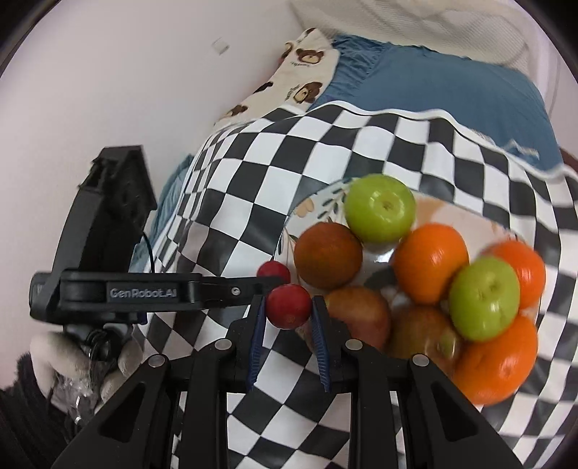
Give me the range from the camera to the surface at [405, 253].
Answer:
5 in.
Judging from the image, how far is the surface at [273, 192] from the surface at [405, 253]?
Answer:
5 in.
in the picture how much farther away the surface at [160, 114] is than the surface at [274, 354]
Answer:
20 in.
